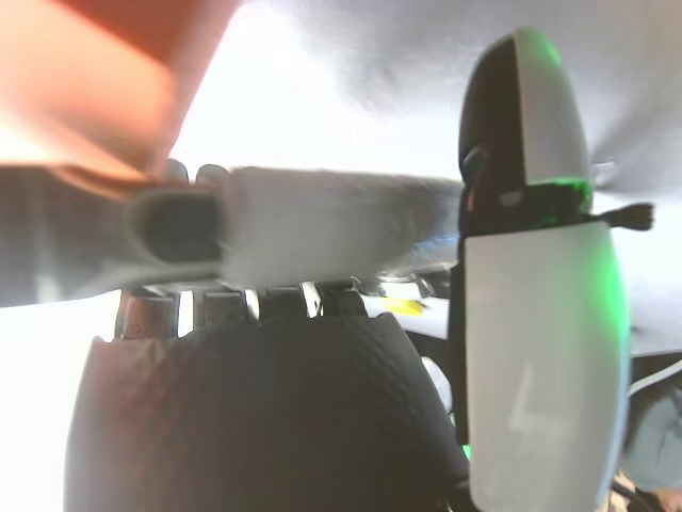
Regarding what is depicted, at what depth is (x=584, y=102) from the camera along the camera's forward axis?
135 mm

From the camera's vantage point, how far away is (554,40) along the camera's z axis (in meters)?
0.118
